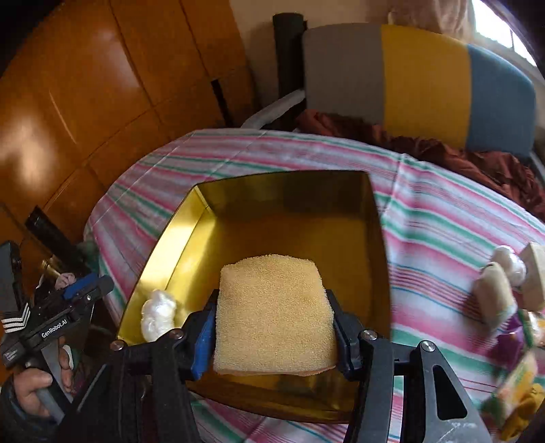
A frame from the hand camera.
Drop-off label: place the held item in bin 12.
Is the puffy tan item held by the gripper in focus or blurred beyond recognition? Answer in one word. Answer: Focus
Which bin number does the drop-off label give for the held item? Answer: The label says bin 12.
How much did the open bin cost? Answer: The photo can't tell.
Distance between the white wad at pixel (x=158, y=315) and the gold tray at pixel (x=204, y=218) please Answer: 0.19m
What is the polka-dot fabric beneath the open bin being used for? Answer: The fabric beneath the bin is striped, not polka-dot.
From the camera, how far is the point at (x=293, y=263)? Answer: 0.12m
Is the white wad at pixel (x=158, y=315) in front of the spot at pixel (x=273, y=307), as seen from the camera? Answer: nope
